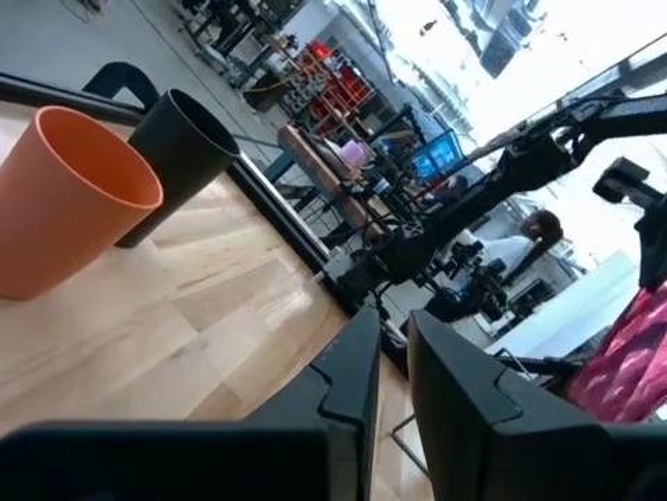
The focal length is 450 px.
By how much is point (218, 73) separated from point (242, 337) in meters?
5.189

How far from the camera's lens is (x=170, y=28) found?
15.625 ft

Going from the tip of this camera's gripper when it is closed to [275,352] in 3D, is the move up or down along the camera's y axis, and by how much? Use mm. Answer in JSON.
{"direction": "down", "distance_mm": 89}

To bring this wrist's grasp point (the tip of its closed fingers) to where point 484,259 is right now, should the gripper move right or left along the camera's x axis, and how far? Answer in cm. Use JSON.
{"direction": "right", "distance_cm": 22.1}

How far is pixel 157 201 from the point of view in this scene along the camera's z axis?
0.929ft

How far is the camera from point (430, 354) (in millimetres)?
82

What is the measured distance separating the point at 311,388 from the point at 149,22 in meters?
5.438

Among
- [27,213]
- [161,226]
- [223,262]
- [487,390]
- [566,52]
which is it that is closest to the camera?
[487,390]

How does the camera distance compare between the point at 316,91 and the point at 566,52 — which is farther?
the point at 316,91

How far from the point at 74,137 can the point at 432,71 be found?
199.84 inches

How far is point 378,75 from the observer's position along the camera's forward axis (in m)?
4.918

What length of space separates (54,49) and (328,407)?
10.791 ft

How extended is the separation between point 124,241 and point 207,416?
0.555ft

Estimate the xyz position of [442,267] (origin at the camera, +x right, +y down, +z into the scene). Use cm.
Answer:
(17.9, 2.8, 72.8)

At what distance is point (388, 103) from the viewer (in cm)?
492.0

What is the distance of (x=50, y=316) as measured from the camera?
0.968ft

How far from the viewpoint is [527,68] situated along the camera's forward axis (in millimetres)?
4500

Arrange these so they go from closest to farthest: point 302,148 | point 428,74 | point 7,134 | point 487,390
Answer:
1. point 487,390
2. point 7,134
3. point 302,148
4. point 428,74

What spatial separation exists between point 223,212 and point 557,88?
15.058 feet

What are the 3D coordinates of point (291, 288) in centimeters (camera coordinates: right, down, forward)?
(-6.0, 5.5, 64.8)

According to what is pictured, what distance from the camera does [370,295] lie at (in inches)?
31.10

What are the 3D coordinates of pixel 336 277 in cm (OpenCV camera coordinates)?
(0.7, 4.6, 76.7)

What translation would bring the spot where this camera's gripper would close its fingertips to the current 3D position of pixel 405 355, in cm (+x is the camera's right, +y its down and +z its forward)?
(10.9, 16.2, 66.7)

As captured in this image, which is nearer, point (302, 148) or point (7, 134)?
point (7, 134)

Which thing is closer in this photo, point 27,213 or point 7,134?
point 27,213

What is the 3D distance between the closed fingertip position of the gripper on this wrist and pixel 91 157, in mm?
267

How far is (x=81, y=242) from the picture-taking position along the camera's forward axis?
259mm
